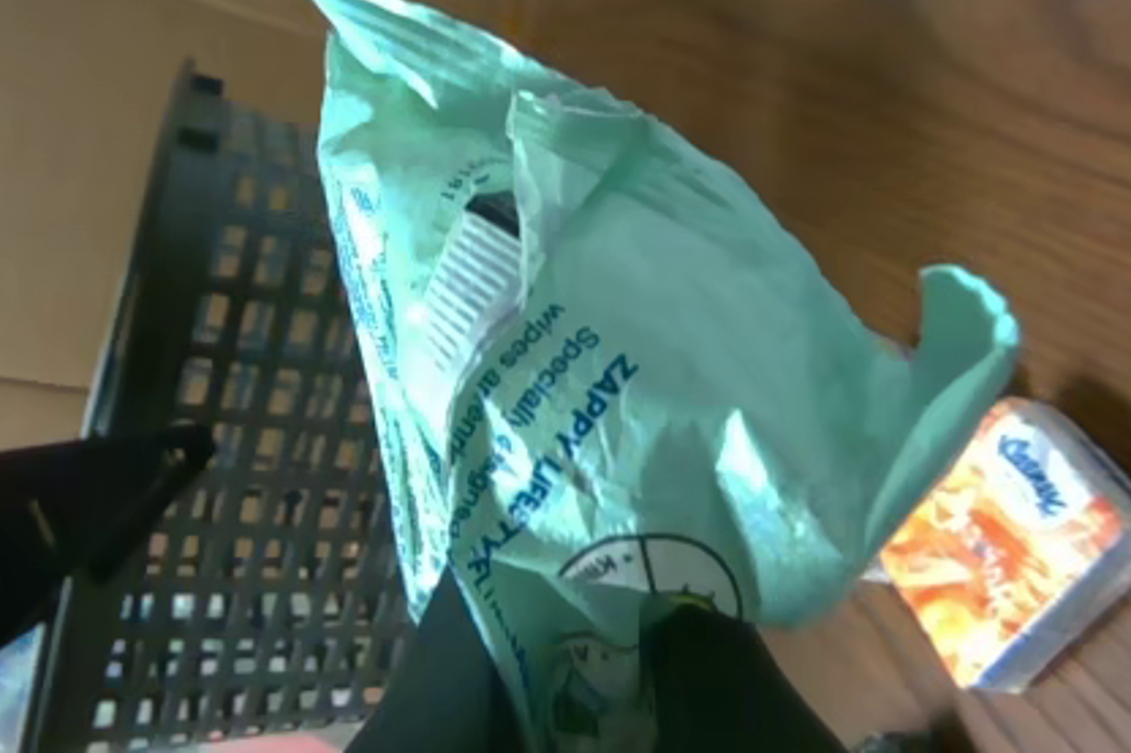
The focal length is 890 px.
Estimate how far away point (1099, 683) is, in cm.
25.3
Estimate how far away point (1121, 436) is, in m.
0.263
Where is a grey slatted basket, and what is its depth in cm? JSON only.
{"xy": [237, 640], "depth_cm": 53.1}
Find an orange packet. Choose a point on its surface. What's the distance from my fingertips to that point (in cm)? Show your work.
Where the fingertips would meet: pixel (550, 583), depth ≈ 9.5 cm
Orange packet: pixel (1034, 534), depth ≈ 25.1 cm
Ahead = object depth − fingertip depth = 25.1 − 9.5 = 15.6 cm
Right of the fingertips ≈ 13.8 cm
Down from the fingertips ≈ 4.4 cm
Straight-line distance = √(ahead² + right² + down²) = √(15.6² + 13.8² + 4.4²) = 21.3 cm
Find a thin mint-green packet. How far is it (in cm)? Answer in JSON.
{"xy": [664, 439], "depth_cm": 7.9}
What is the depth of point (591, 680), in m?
0.072
